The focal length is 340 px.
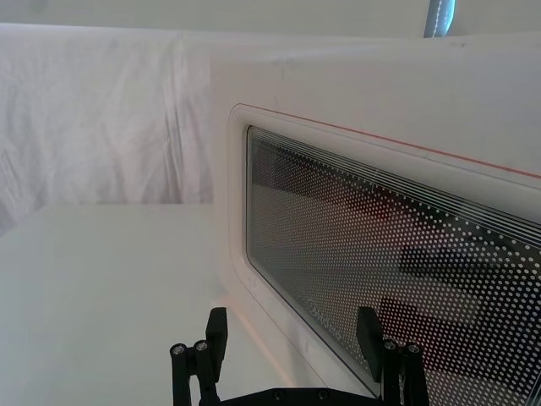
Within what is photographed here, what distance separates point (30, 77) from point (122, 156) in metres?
0.20

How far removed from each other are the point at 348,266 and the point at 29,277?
1.324 ft

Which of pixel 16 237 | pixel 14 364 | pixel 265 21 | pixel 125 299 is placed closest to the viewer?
pixel 14 364

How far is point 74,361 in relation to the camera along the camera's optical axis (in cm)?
29.7

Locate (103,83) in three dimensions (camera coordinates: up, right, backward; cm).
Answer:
(21.8, -30.7, -60.2)

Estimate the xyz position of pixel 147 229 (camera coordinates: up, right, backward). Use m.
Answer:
(-0.041, -0.199, -0.531)

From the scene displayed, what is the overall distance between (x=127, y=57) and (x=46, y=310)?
1.456 feet

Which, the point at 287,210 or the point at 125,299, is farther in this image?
the point at 125,299

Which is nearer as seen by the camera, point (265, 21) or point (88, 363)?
point (88, 363)

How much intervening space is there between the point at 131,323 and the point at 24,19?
818 mm

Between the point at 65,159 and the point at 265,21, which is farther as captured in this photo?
the point at 265,21

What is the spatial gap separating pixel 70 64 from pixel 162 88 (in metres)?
0.16

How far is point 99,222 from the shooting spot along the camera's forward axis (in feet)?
1.81

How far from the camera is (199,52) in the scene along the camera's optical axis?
0.60 m

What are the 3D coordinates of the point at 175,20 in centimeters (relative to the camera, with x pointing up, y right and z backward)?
(44.7, -23.8, -81.1)

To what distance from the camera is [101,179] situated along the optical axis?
659 millimetres

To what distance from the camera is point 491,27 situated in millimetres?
875

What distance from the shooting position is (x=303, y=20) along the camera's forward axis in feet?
2.73

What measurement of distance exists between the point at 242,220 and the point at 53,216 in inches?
16.87

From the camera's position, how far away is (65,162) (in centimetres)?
64.1

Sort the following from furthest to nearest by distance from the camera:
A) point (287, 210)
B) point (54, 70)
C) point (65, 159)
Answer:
1. point (65, 159)
2. point (54, 70)
3. point (287, 210)

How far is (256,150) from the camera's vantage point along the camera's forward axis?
0.27 metres

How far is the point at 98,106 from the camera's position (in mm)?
614
